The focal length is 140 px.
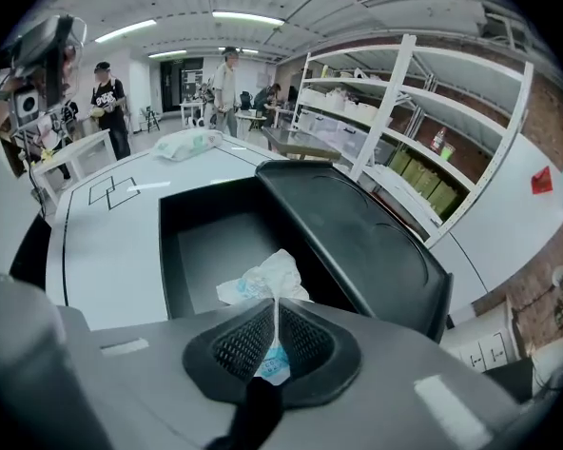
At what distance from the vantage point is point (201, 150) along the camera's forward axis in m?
0.34

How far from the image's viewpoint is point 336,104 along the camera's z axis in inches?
61.43

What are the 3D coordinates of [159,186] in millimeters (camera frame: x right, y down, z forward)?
(-253, -80, 238)

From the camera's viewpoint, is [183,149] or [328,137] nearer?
[183,149]

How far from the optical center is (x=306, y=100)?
6.402ft

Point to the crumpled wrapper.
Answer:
(265, 282)

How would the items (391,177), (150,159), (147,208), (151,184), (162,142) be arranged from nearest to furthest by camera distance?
(147,208) < (151,184) < (162,142) < (150,159) < (391,177)

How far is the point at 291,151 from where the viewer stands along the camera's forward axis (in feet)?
3.45

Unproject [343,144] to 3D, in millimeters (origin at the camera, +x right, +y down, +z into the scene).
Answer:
(733, -945, 1485)

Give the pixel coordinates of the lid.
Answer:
(353, 238)

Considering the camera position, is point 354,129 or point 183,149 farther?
point 354,129

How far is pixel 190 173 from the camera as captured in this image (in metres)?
0.29

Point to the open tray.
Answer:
(223, 249)

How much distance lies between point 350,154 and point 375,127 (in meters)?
0.41

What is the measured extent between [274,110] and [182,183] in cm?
419.7

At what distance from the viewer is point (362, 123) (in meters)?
1.22

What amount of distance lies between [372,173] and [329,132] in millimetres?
838

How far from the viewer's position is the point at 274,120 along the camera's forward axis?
332.6 centimetres

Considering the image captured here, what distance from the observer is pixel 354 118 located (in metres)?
1.29

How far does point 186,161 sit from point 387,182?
4.757ft
